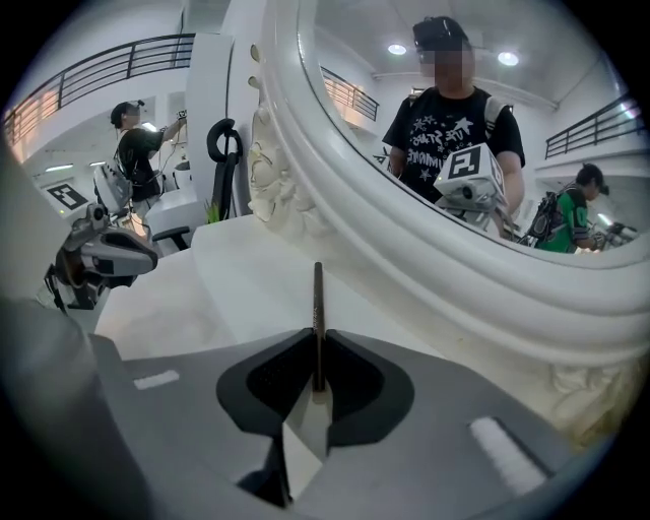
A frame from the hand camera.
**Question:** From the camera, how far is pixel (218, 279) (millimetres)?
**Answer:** 155 millimetres

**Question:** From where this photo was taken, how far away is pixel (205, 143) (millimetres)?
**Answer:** 682 millimetres

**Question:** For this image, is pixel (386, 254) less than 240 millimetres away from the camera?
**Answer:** yes

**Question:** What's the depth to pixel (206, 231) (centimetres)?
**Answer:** 25.7 centimetres

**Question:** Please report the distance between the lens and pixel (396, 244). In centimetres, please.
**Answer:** 8.8 centimetres

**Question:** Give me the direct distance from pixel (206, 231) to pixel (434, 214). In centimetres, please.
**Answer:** 34.4 centimetres

